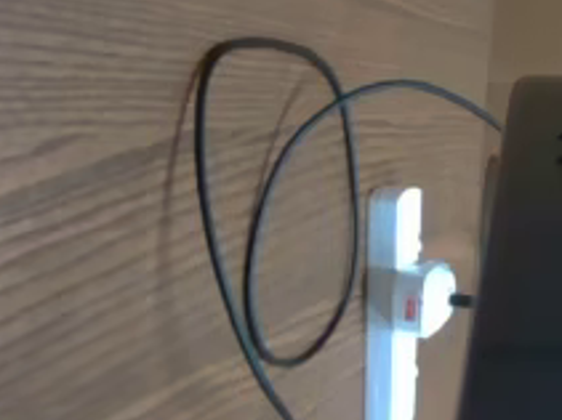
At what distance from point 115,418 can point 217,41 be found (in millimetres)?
181

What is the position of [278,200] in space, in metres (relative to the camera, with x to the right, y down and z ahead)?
(0.001, -0.005, 0.509)

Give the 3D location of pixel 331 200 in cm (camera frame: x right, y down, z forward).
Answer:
(3.5, -0.6, 57.8)

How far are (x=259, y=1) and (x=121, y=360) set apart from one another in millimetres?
198

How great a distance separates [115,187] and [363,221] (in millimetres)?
288

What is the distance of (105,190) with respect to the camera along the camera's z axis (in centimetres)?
37.2

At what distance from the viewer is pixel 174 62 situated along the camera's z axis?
1.334ft

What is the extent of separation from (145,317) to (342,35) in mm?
252

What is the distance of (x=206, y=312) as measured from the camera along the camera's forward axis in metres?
0.450

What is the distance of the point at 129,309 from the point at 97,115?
3.28 inches

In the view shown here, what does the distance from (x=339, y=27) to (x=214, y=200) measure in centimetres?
17.8

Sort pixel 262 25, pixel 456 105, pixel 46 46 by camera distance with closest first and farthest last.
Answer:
pixel 46 46, pixel 262 25, pixel 456 105

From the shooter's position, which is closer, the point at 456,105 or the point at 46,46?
the point at 46,46

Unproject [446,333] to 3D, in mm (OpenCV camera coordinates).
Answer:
(170, 128, 883)

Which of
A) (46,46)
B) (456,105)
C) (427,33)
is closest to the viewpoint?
(46,46)

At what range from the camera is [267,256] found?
50.5 cm

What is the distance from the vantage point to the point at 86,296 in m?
0.365

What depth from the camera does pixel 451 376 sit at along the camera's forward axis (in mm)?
928

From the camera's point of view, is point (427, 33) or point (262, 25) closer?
point (262, 25)

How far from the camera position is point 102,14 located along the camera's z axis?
1.183ft

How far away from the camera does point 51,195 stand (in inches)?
13.55

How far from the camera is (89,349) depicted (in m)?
0.369
